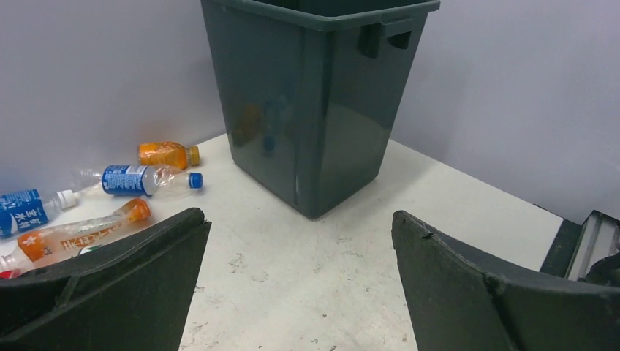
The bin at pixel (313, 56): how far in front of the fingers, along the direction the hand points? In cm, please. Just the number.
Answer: 27.0
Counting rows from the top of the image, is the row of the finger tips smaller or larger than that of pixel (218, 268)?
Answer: smaller
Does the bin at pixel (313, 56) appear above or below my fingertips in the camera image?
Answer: above
